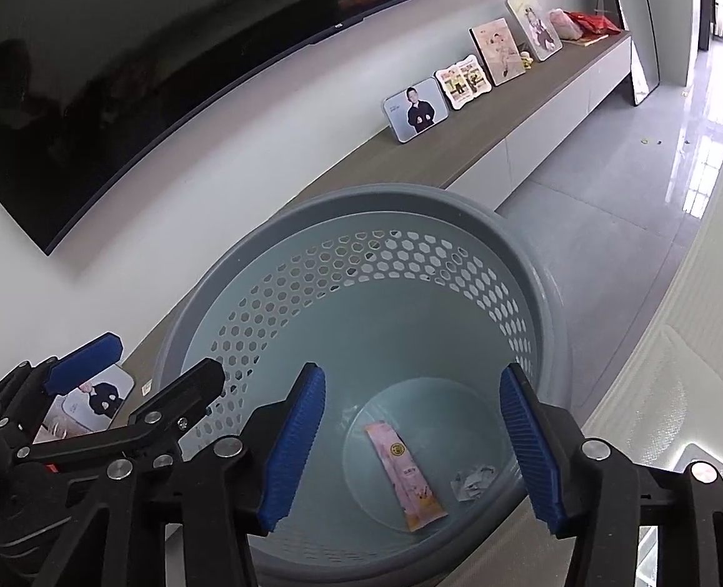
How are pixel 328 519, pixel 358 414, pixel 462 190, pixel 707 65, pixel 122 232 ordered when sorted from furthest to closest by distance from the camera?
pixel 707 65, pixel 462 190, pixel 122 232, pixel 358 414, pixel 328 519

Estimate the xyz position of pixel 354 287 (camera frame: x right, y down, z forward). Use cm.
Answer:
(-0.7, -0.5, 34.3)

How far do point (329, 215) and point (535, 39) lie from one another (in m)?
1.184

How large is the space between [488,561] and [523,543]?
0.043 feet

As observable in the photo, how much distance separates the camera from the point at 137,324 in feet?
2.640

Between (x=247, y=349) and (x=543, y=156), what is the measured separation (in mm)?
1015

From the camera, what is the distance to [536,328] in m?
0.177

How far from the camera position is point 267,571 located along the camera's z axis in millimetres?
139

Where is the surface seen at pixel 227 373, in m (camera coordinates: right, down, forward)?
(-0.111, 0.065, 0.301)

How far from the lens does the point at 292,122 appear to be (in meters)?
0.818

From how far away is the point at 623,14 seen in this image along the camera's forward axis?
103.6 centimetres

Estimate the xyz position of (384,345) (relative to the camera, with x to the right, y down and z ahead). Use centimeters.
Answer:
(2.3, 5.2, 38.7)

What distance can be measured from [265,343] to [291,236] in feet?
0.322

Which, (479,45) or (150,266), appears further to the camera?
(479,45)

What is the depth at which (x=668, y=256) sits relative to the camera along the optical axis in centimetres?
88.6

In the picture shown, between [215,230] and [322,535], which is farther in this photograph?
[215,230]

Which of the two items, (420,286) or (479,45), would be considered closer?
(420,286)

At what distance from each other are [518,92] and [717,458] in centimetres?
109.4

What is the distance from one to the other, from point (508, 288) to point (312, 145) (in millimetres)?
777

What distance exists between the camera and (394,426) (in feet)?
1.360

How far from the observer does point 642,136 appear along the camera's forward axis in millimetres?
1204

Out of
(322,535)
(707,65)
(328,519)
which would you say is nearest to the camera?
(322,535)

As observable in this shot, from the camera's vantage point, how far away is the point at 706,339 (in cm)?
10.9
